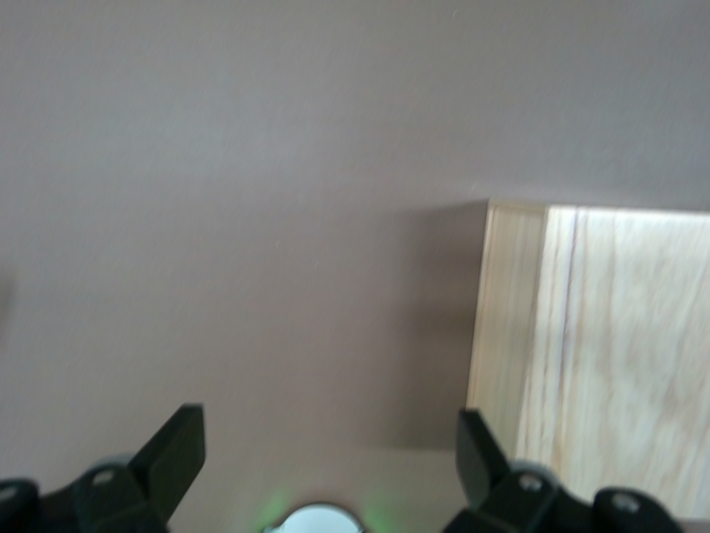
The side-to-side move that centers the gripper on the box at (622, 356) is 29 cm right.
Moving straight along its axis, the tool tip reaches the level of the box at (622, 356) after 28 cm.
